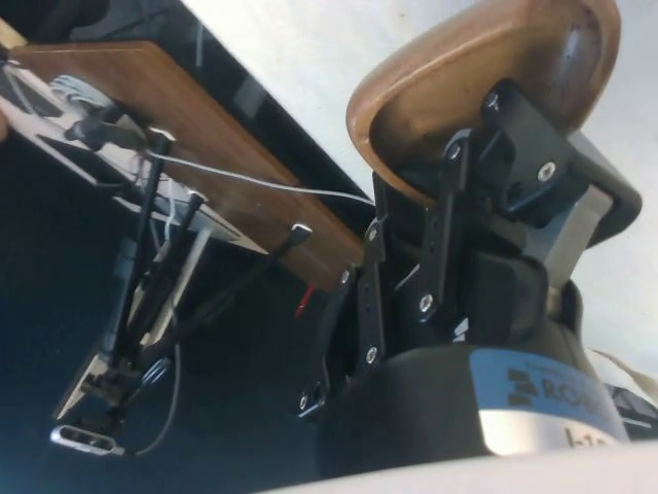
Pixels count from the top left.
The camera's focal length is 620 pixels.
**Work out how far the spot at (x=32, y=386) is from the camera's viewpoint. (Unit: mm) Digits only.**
1942

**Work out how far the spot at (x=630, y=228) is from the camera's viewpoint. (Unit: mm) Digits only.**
434

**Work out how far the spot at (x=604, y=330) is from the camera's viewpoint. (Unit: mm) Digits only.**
654

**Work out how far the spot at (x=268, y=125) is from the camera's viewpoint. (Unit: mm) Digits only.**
767

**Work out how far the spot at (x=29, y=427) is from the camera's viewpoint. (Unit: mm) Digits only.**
1879

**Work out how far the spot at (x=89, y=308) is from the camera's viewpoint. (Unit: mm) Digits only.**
1939

